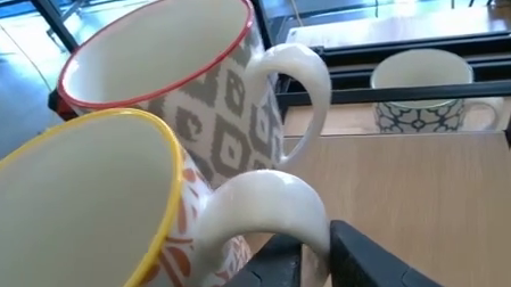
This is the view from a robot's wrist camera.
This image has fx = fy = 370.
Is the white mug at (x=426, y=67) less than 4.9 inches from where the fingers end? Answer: No
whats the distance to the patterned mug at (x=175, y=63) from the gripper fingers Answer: Close to 3.9 inches.
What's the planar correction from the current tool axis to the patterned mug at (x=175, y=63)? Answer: The in-plane displacement from the gripper axis to the patterned mug at (x=175, y=63) amounts to 2.2 inches to the left and 1.8 inches up.
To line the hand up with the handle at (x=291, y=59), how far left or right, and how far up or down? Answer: Needs 0.2 inches to the left and 1.8 inches up to point at the handle at (x=291, y=59).
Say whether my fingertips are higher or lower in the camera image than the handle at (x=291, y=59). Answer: In the camera image, the fingertips appear lower than the handle at (x=291, y=59).
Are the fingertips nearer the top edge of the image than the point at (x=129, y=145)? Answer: No.
